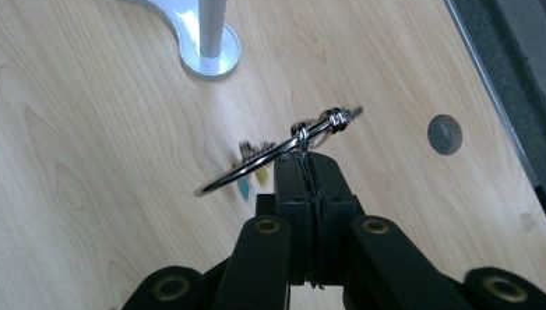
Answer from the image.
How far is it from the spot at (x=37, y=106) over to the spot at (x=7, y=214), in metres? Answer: 0.094 m
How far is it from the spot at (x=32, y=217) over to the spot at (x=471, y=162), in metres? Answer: 0.454 m
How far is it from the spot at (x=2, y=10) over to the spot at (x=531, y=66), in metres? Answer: 1.514 m
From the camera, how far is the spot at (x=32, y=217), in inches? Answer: 10.1 in
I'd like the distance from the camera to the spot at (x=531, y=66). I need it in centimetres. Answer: 113.9 cm
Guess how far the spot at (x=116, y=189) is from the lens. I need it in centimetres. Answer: 27.2 cm
